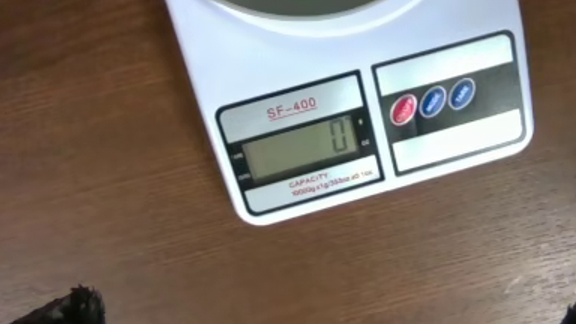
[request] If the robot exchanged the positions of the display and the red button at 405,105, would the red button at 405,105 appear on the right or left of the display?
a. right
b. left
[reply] b
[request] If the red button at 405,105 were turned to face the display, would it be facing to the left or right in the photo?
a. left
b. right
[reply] a
